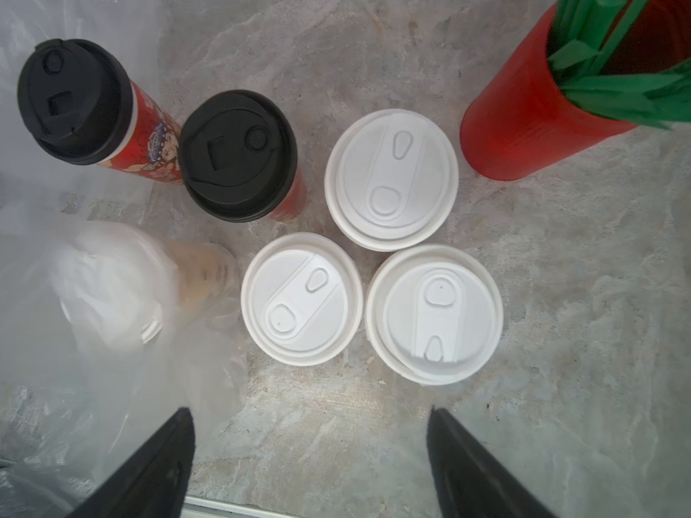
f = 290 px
Input: Which object is closer to the gripper's fingertips, the white-lidded cup at column 391, row 180 or the white lid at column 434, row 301?
Output: The white lid.
Input: Should the gripper translate right or left in the image frame to decrease separation from the black-lidded red cup at column 238, row 148?
Output: Left.
Input: Toward the black-lidded red cup at column 238, row 148 in the image: is the white lid moved up or down?
Output: Up.
Input: i'm wondering: would 33 cm forward take the fingertips past the black-lidded red cup at column 238, row 148?
Output: Yes.
